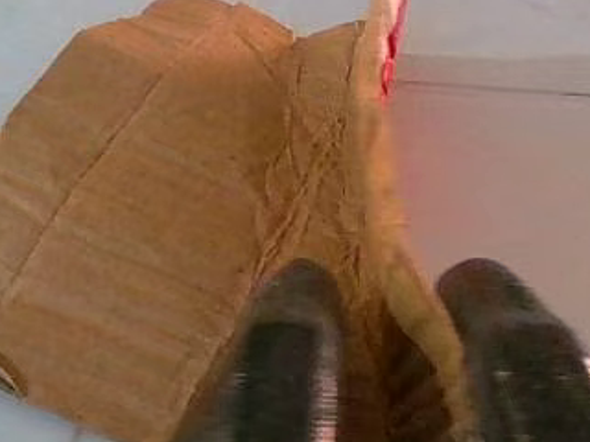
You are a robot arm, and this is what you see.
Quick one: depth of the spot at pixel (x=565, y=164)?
approx. 14.8 cm
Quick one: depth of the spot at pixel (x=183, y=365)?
approx. 11.8 cm
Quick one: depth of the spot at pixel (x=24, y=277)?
approx. 12.4 cm
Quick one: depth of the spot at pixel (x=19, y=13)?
approx. 17.1 cm
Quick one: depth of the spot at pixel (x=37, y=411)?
approx. 10.6 cm
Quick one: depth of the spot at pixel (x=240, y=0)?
approx. 18.4 cm
